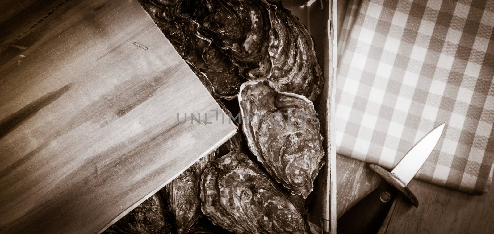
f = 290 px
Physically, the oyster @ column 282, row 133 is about 10 centimeters in length.
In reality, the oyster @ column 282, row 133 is 6 centimeters wide.
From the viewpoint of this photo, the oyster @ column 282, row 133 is 24 centimeters away.
